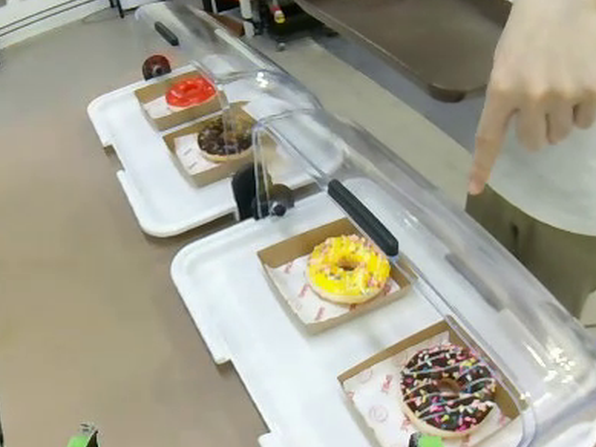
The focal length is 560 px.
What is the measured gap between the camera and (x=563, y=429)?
359 millimetres

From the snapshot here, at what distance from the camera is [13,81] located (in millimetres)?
3277

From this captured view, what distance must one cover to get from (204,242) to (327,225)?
15.3 cm

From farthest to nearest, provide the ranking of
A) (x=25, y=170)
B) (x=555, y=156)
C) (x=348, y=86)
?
1. (x=348, y=86)
2. (x=25, y=170)
3. (x=555, y=156)

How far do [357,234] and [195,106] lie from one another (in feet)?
1.334

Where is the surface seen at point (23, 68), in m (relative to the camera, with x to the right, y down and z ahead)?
(-1.852, -1.132, 3.432)

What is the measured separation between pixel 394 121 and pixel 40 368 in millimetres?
2112

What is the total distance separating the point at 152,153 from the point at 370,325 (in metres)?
0.472

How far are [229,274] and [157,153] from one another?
307mm

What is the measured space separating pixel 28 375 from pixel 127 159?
40.5 cm

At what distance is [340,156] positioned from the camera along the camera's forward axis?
1.768 ft

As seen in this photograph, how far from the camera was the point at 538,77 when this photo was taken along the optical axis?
333mm

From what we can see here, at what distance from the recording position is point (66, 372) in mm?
580

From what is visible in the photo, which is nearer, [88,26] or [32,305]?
[32,305]

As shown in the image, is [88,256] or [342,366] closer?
[342,366]

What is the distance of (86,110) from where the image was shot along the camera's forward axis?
1024 mm

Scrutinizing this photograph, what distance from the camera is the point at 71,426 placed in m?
0.528

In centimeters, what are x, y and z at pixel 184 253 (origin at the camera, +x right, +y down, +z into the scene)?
(-13.8, 3.6, 67.0)

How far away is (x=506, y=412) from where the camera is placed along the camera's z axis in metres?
0.488

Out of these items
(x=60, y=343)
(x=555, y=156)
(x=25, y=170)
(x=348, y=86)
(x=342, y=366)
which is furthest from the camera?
(x=348, y=86)

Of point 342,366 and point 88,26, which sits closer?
point 342,366

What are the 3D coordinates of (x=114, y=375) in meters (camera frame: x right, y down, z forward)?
(-0.202, 0.167, 0.574)

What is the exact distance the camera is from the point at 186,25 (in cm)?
83.9
